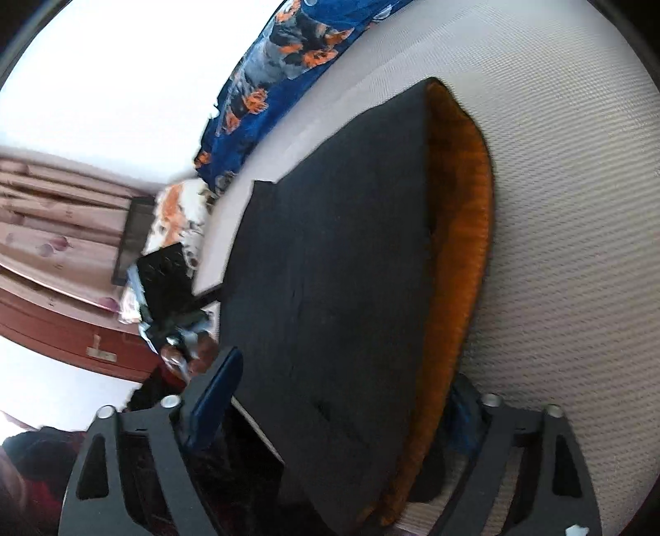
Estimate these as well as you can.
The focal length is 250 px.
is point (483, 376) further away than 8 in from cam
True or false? false
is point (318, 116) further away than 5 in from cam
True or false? true
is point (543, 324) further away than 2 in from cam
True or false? true
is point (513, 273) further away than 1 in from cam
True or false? true
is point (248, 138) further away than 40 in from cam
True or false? false
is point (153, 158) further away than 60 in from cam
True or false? false
